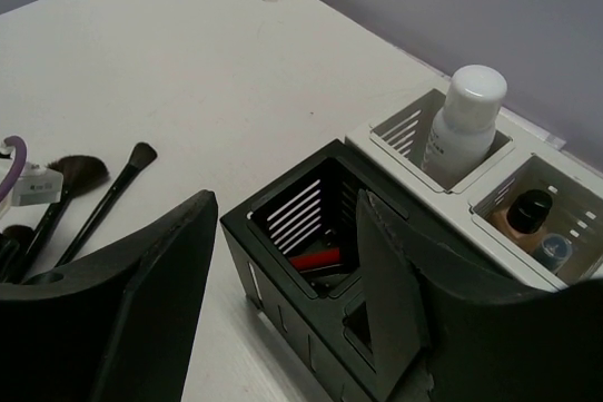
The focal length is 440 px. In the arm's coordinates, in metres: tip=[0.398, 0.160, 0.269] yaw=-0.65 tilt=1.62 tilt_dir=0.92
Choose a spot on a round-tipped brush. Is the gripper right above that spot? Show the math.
Round-tipped brush: pixel (144, 153)
Where the gripper would land: (304, 390)
Offset right in the image ≈ -0.179 m
Offset up in the image ≈ 0.236 m
Image right, in the arm's axes = (cos(yaw), sin(yaw)) = (cos(-0.65), sin(-0.65)) = (0.796, -0.605)
Image up, in the arm's axes = (-sin(yaw), cos(yaw)) = (0.605, 0.796)
Move = offset right · image right + offset up · image up = -0.179 · (0.796, -0.605) + 0.236 · (0.605, 0.796) = (0.000, 0.296) m
New position = tip + move = (0.398, 0.160) + (0.000, 0.296) = (0.398, 0.456) m
Length of the move = √(0.000² + 0.296²) = 0.296 m
Lined up (within 0.02 m)? 0.296 ≥ 0.02, so no
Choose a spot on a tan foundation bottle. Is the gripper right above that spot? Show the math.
Tan foundation bottle: pixel (520, 222)
Where the gripper would land: (304, 390)
Offset right in the image ≈ 0.155 m
Offset up in the image ≈ 0.082 m
Image right, in the arm's axes = (cos(yaw), sin(yaw)) = (cos(-0.65), sin(-0.65)) = (0.796, -0.605)
Image up, in the arm's axes = (-sin(yaw), cos(yaw)) = (0.605, 0.796)
Move = offset right · image right + offset up · image up = 0.155 · (0.796, -0.605) + 0.082 · (0.605, 0.796) = (0.173, -0.029) m
New position = tip + move = (0.398, 0.160) + (0.173, -0.029) = (0.571, 0.131) m
Length of the move = √(0.173² + (-0.029)²) = 0.175 m
Lined up (within 0.02 m)? 0.175 ≥ 0.02, so no
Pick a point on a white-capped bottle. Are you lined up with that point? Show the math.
White-capped bottle: pixel (463, 130)
Where the gripper would land: (304, 390)
Offset right in the image ≈ 0.112 m
Offset up in the image ≈ 0.123 m
Image right, in the arm's axes = (cos(yaw), sin(yaw)) = (cos(-0.65), sin(-0.65)) = (0.796, -0.605)
Image up, in the arm's axes = (-sin(yaw), cos(yaw)) = (0.605, 0.796)
Move = offset right · image right + offset up · image up = 0.112 · (0.796, -0.605) + 0.123 · (0.605, 0.796) = (0.164, 0.030) m
New position = tip + move = (0.398, 0.160) + (0.164, 0.030) = (0.562, 0.190) m
Length of the move = √(0.164² + 0.030²) = 0.167 m
Lined up (within 0.02 m)? 0.167 ≥ 0.02, so no
